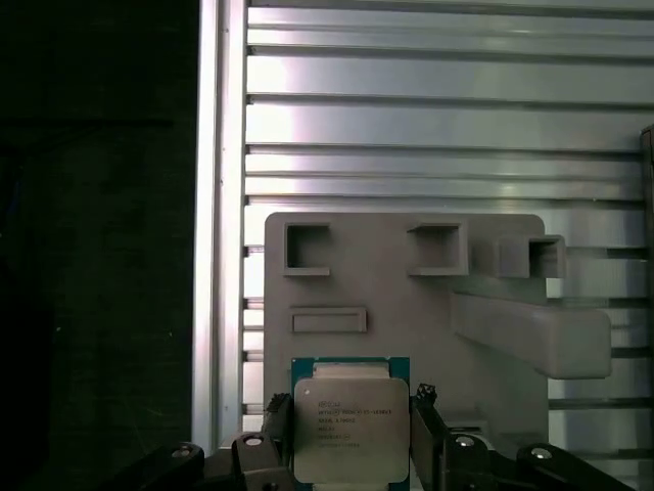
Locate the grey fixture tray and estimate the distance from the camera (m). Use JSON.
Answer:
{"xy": [409, 307], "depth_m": 0.308}

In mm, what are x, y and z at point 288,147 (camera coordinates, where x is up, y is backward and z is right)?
(81, -318, -29)

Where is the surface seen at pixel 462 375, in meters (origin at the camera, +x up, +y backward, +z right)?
(-0.095, -0.308, 0.104)

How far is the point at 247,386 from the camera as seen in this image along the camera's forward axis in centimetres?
30.7

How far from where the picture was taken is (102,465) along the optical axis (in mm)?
1100

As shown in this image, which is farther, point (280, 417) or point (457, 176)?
point (457, 176)

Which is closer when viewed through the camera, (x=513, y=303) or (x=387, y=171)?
(x=513, y=303)

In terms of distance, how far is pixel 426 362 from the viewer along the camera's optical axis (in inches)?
12.10

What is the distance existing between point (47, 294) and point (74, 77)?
61.3 centimetres

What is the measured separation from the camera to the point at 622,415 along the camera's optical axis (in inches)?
12.52

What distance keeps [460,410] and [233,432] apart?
0.566ft

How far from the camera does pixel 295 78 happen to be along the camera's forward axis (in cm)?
31.9

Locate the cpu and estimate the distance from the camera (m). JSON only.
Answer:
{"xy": [348, 425], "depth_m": 0.149}

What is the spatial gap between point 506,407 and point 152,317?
102.1 cm

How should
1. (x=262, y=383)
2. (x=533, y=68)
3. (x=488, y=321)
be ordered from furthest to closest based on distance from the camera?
(x=533, y=68)
(x=262, y=383)
(x=488, y=321)

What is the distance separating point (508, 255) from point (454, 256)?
0.045 metres

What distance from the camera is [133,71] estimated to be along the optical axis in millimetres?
1134

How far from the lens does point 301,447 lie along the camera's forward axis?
0.149 meters

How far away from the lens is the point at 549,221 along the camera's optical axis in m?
0.323
